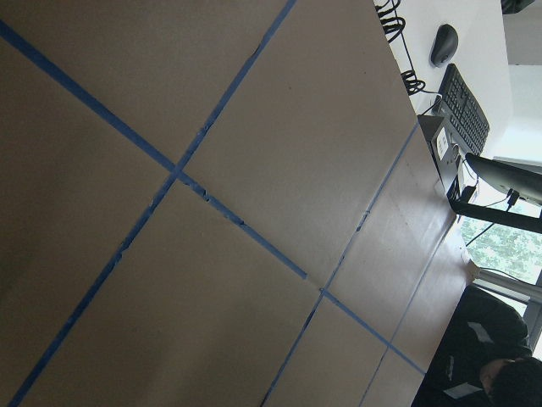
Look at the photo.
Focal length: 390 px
**Question:** From the camera, how far is the spot at [47, 238] (cm)? Roughly is fine. Leave out the unit.
**Answer:** 36

**Question:** The spot at [148, 266]: more than 99 centimetres from the lens or not? (Y/N)
**Answer:** N

**Question:** The spot at [352, 104] is how far from the spot at [392, 212] (cm)? Roughly is fine. Leave out the unit.
**Answer:** 29

**Question:** distance camera the spot at [392, 212]
[cm] Roughly is fine. Leave out the unit.
**Answer:** 83

**Question:** From this vantage point, how far off is the spot at [139, 257] (cm)? Roughly is fine. Leave out the unit.
**Answer:** 43

**Question:** The spot at [219, 181] vs the spot at [428, 275]: is the first one nearer the camera? (Y/N)
**Answer:** Y

**Question:** Looking at this photo, what's the depth of the spot at [352, 104] (cm)? Roughly is fine. Leave out the unit.
**Answer:** 63

